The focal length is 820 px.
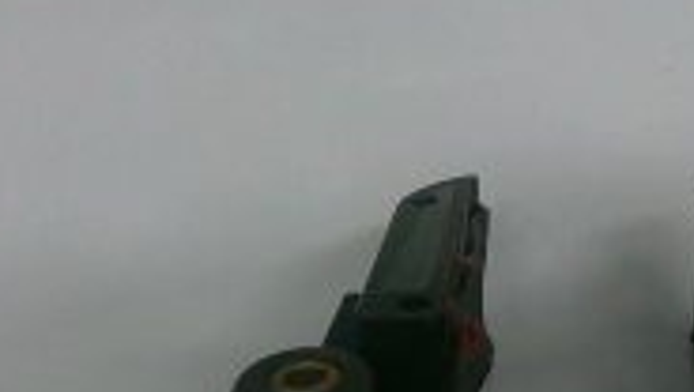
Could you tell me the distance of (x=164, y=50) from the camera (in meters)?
0.148

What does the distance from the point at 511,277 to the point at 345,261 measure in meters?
0.024

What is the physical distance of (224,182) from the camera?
0.131 m

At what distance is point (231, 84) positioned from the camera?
142mm

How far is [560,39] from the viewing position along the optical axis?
0.135 m

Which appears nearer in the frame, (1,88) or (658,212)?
(658,212)

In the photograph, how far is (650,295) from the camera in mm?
108

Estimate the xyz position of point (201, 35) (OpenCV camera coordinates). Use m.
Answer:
(-0.024, -0.027, 0.149)

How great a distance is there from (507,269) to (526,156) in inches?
0.77

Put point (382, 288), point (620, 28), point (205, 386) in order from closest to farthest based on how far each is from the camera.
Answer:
1. point (382, 288)
2. point (205, 386)
3. point (620, 28)

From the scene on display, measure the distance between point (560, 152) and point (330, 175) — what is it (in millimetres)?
35

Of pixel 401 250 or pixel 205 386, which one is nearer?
pixel 401 250

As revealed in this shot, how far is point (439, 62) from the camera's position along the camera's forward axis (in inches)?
5.39

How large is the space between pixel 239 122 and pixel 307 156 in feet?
0.044

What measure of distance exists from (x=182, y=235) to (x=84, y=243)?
0.014 metres

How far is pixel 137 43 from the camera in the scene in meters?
0.151

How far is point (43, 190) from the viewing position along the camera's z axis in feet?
0.448

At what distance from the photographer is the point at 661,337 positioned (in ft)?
0.342

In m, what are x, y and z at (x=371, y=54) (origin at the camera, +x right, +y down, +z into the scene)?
(0.005, -0.024, 0.140)

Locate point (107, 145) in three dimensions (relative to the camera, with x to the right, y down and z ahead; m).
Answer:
(-0.036, -0.008, 0.139)

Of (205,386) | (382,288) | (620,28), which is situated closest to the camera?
(382,288)
